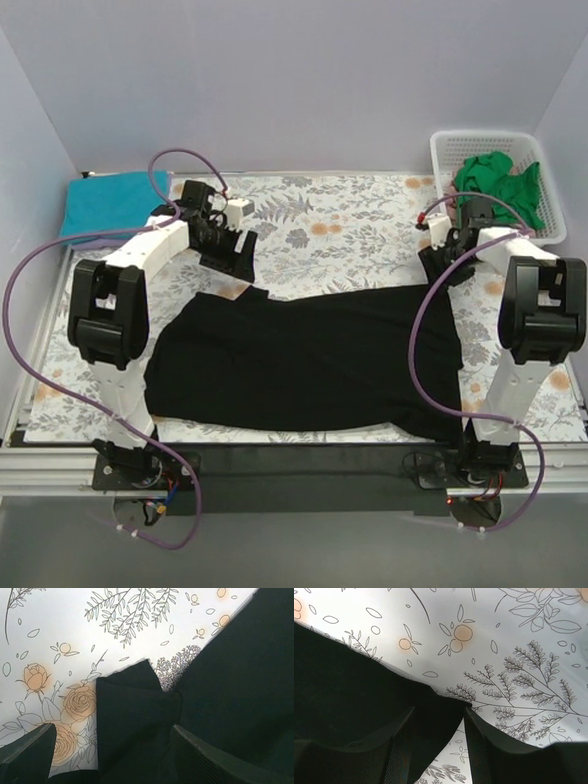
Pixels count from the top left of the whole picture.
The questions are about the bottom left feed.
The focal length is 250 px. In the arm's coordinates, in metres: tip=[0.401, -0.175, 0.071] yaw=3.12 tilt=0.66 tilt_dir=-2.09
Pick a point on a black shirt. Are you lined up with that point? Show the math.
Black shirt: pixel (260, 658)
Where the gripper would land if lowered straight down: (87, 702)
Error right in the picture: about 0.162 m
Error up in the picture: about 0.028 m
Picture right, in the arm's axes = (cos(yaw), sin(yaw)) = (cos(3.12), sin(3.12)) = (-1.000, 0.022)
Picture up, in the arm's axes = (-sin(yaw), cos(yaw)) = (-0.022, -1.000)
Move = error right * picture right + error up * picture up = 0.162 * (-1.000, 0.022) + 0.028 * (-0.022, -1.000) = (-0.163, -0.024) m
Goal = tip + move = (0.401, -0.175) + (-0.163, -0.024) = (0.238, -0.199) m
Distance to move = sqrt((-0.163)^2 + (-0.024)^2) = 0.165 m
Lined up (within 0.02 m)? 0.165 >= 0.02, so no
